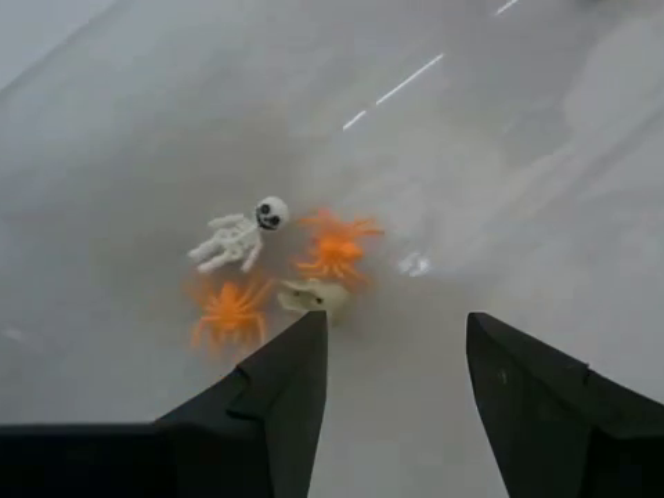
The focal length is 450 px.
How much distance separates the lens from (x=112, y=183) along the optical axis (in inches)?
6.08

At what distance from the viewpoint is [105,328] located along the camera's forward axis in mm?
154

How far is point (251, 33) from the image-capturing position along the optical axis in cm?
15.7

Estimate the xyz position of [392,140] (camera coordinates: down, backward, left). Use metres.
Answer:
(-0.039, -0.160, -0.022)

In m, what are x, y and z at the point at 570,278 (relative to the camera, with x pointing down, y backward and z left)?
(0.011, -0.165, -0.091)

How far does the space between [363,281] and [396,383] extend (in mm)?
39

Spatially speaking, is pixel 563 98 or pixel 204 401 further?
pixel 563 98

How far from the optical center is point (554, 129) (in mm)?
164

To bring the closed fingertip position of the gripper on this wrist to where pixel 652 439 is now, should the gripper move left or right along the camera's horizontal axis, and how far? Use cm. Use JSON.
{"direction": "right", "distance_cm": 1.9}

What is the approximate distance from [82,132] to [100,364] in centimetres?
7.8

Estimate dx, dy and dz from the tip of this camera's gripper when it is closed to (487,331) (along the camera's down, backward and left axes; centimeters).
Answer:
(-0.3, 1.8, -1.6)

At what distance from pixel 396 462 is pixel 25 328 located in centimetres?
13.5

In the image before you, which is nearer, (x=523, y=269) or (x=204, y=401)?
(x=204, y=401)

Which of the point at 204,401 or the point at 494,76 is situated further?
the point at 494,76

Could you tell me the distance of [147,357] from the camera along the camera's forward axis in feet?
0.509

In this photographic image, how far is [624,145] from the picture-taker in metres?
0.166

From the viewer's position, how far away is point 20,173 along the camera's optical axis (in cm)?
15.3

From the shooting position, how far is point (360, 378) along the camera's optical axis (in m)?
0.160

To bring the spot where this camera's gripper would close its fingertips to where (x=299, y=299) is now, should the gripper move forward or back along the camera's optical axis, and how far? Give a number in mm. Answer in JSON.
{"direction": "forward", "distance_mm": 49}

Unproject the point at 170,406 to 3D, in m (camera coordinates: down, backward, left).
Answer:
(0.054, -0.156, 0.055)

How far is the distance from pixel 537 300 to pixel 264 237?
0.339ft

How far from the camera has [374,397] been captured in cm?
16.0

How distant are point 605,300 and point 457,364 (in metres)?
0.063

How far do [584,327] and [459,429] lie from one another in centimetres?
6.2

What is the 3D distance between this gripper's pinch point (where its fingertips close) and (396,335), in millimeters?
53
